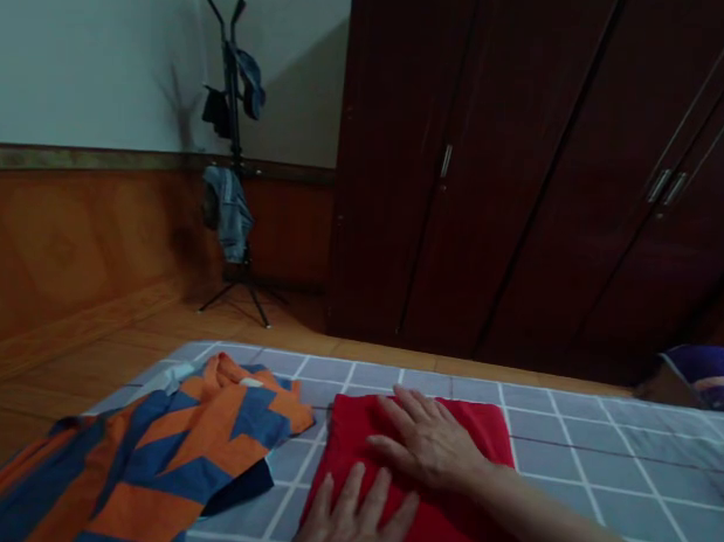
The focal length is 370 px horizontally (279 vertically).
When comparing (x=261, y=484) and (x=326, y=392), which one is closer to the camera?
(x=261, y=484)

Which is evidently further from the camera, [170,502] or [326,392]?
[326,392]

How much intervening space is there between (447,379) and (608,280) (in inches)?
44.46

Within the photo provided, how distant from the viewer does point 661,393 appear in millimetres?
912

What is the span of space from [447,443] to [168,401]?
11.28 inches

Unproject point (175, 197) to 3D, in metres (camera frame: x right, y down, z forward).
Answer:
(-0.880, -0.447, 1.941)

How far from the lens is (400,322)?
64.87 inches

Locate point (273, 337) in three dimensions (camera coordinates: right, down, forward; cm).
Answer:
(-41.2, 43.1, 173.8)

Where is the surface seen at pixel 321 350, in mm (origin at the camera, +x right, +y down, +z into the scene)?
(-179, 483, 1626)

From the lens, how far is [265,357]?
0.548 m

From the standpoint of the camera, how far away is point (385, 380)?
0.500 metres

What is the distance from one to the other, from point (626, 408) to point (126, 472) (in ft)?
1.952

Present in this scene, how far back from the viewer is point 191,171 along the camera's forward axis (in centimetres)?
202.5

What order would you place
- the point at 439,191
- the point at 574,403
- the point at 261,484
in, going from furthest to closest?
the point at 439,191 → the point at 574,403 → the point at 261,484

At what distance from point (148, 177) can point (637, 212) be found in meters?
1.930

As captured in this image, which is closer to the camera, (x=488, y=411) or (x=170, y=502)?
(x=170, y=502)

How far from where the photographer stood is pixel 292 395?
0.431m

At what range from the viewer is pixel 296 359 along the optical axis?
0.540 metres

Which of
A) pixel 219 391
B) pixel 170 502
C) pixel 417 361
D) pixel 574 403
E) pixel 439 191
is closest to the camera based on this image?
pixel 170 502

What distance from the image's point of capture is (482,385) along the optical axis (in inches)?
19.52

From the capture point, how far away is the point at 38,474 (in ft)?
1.035

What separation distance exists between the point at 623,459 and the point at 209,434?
18.13 inches

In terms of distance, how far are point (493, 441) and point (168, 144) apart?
77.96 inches
